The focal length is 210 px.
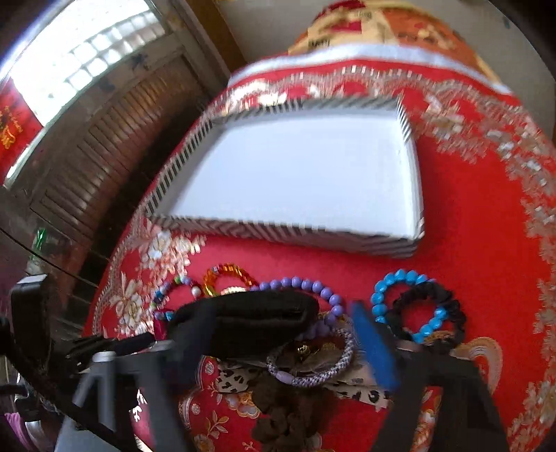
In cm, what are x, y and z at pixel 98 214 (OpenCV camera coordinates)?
(-43.3, -7.7, 37.3)

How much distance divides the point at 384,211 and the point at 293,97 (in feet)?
0.956

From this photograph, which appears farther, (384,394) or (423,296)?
(423,296)

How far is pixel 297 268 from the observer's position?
0.188m

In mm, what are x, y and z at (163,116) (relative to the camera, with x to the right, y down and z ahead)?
(-335, -374, 464)

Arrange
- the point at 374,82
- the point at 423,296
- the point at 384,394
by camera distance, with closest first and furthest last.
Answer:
1. the point at 384,394
2. the point at 423,296
3. the point at 374,82

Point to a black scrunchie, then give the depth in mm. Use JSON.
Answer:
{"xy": [448, 306], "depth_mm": 115}

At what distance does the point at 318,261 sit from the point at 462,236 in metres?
0.142

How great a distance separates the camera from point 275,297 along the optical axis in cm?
12.7

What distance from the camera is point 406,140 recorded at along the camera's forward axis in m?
0.182

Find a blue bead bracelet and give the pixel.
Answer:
(396, 284)

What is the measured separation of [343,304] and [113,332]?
32.4cm

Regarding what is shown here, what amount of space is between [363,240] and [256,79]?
45.3 centimetres

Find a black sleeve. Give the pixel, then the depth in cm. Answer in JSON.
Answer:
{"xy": [257, 319], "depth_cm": 12.3}

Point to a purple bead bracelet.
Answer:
[312, 288]

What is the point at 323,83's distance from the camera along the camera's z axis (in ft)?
1.000

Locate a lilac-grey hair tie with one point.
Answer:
(310, 362)

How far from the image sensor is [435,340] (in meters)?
0.117

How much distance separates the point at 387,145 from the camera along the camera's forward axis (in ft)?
0.711

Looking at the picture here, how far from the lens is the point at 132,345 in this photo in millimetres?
167

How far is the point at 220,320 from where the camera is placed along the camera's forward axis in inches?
5.03

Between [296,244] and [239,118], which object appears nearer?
[296,244]
